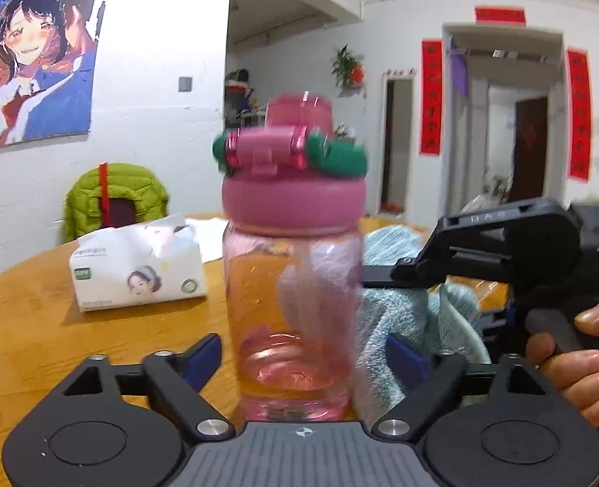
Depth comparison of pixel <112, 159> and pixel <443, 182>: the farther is pixel <443, 182>.
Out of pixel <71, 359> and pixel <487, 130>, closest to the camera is pixel <71, 359>.
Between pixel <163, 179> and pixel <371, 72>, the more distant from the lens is pixel <371, 72>.
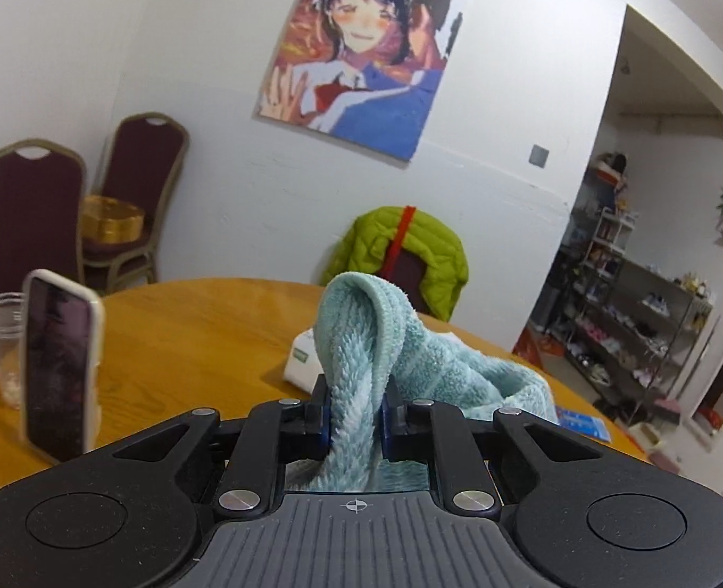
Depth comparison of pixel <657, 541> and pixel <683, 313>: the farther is pixel <683, 313>.
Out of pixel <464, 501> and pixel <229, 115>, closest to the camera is pixel <464, 501>.
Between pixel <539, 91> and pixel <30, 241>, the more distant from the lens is pixel <539, 91>.
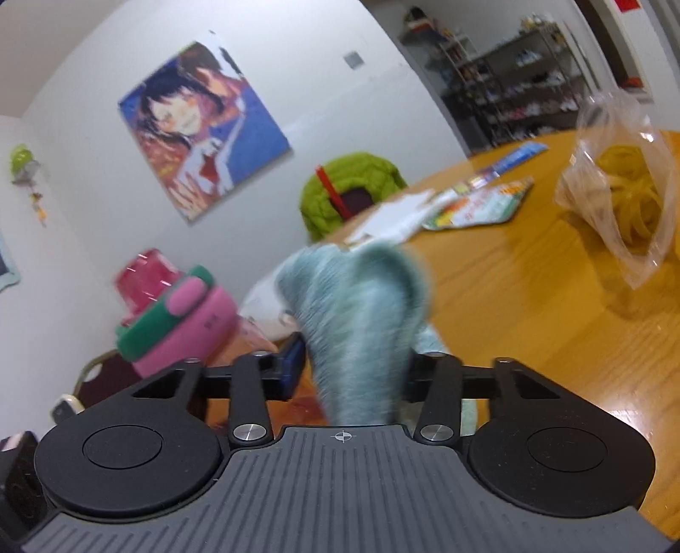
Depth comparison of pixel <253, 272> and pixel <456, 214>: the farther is pixel <253, 272>.
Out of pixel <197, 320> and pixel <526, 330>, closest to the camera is pixel <197, 320>.
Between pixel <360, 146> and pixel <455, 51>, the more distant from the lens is pixel <455, 51>.
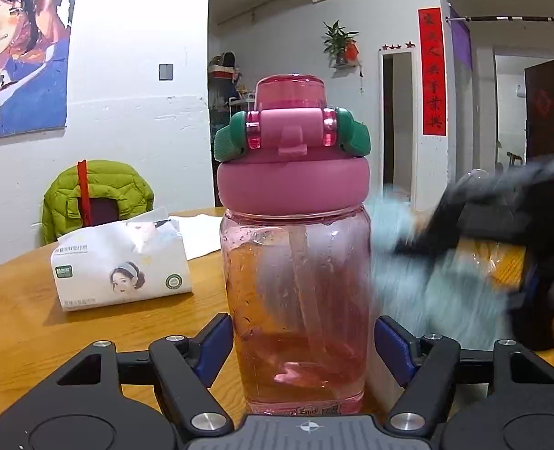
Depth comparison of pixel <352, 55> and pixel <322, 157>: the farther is pixel <352, 55>.
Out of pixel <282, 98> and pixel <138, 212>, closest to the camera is pixel <282, 98>.
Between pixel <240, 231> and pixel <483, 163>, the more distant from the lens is pixel <483, 163>.
